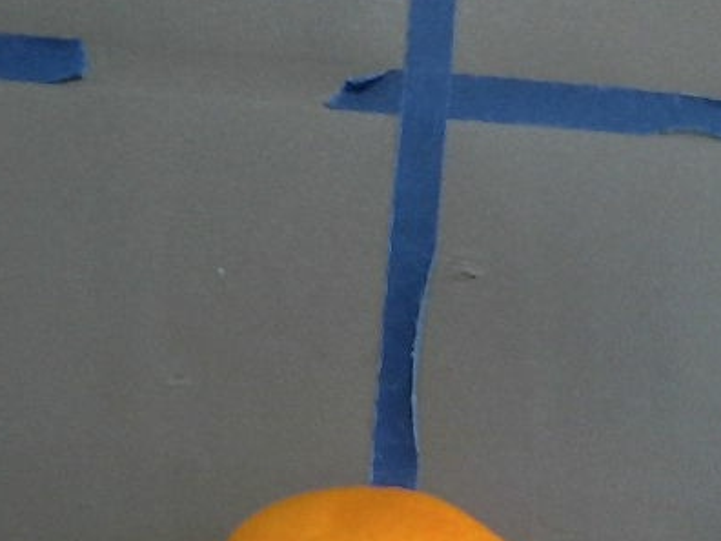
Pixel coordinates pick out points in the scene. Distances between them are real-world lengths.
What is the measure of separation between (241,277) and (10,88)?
0.209 ft

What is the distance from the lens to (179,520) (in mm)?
171

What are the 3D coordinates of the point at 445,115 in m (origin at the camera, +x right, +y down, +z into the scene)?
(0.018, -0.033, 0.181)

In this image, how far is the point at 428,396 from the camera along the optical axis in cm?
17.7

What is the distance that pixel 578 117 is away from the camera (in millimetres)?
183

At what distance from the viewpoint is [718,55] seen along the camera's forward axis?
186mm

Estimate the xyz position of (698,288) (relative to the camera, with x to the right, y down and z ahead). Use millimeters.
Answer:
(71, 4, 183)

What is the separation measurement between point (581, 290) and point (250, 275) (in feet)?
0.229

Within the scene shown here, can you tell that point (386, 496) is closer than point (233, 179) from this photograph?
Yes

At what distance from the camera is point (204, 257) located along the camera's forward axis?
0.175 metres

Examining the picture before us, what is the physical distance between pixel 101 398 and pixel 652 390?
0.375ft

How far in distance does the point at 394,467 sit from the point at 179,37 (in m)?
0.101

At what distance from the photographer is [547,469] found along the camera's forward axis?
0.585 feet

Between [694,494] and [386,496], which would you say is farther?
[694,494]

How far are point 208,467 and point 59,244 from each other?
55mm

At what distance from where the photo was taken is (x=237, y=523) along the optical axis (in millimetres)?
172

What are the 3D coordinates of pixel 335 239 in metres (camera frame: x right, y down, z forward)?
(-0.005, -0.007, 0.177)

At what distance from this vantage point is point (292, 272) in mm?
176

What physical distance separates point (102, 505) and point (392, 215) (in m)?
0.084

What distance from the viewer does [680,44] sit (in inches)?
7.31
